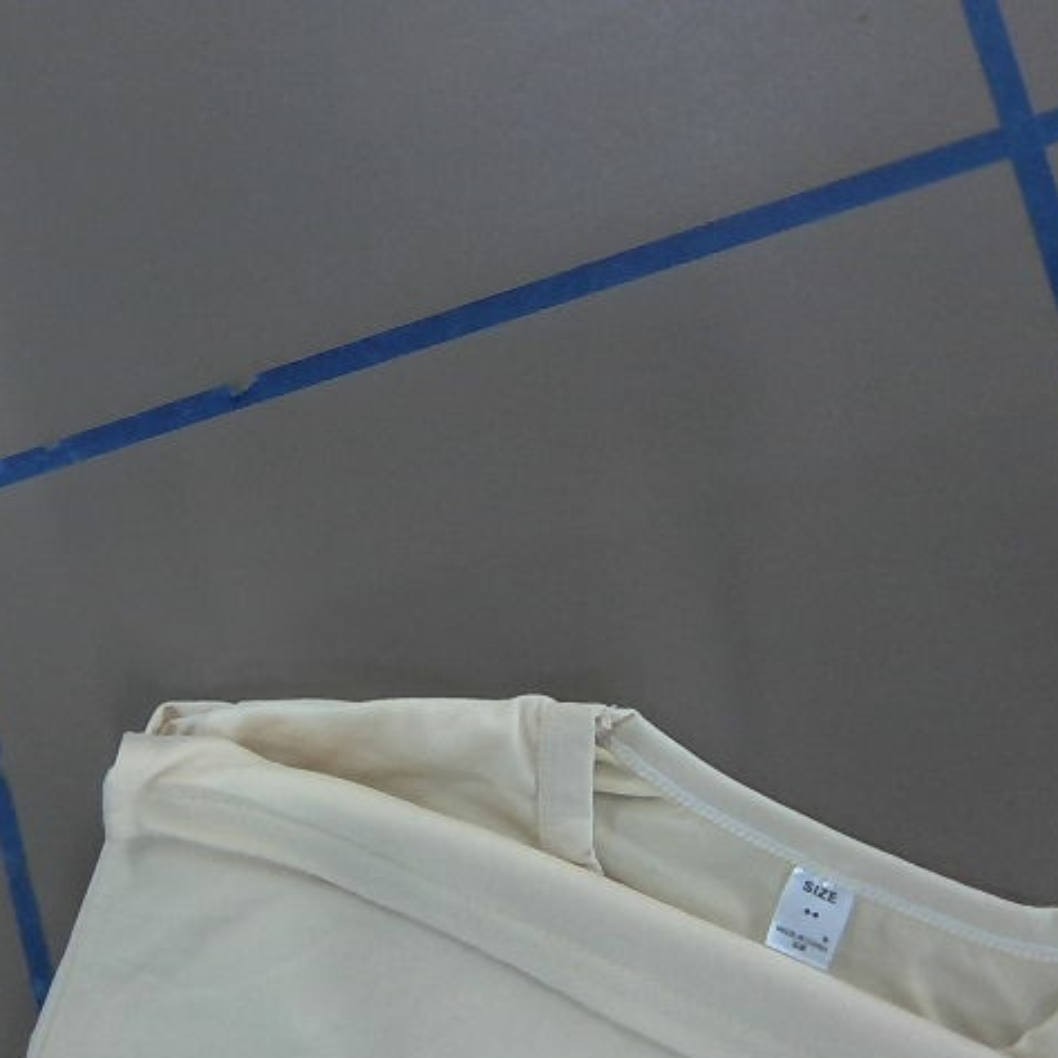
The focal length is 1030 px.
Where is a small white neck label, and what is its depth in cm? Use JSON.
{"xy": [810, 918], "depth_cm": 32.5}
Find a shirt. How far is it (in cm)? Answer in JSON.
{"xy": [403, 884], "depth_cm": 35.1}
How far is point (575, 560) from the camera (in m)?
0.343
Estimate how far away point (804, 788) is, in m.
0.329
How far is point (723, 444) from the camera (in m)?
0.334
